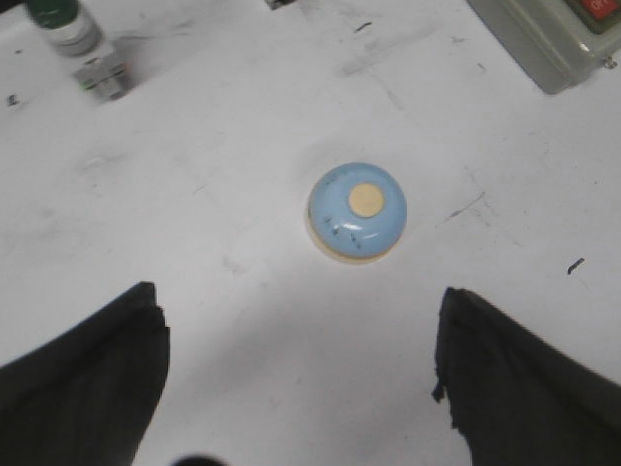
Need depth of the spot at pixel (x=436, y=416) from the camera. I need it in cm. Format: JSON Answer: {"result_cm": 29.1}
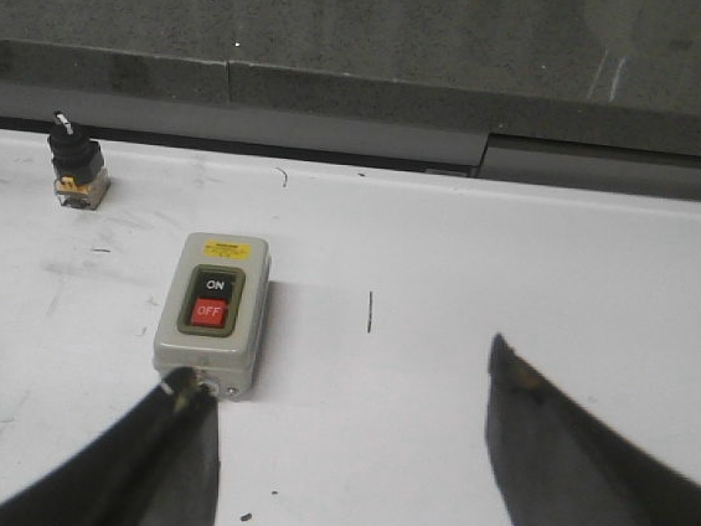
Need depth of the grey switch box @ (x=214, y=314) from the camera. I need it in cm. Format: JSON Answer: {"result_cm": 36.2}
